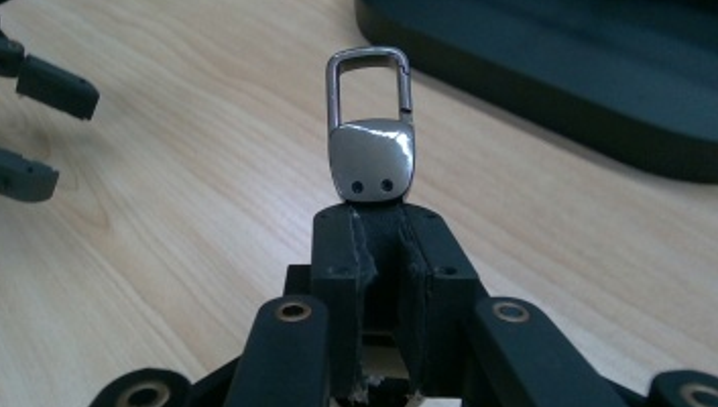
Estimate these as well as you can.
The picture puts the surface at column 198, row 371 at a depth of 18.8 cm.
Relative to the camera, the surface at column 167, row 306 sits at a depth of 20.7 cm.
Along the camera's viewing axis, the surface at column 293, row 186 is 24.2 cm out.
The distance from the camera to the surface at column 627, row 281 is 20.0 cm.
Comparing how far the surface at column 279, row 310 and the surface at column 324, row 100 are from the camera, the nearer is the surface at column 279, row 310.
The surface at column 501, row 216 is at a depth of 22.4 cm.
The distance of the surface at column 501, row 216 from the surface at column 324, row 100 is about 12.9 cm.
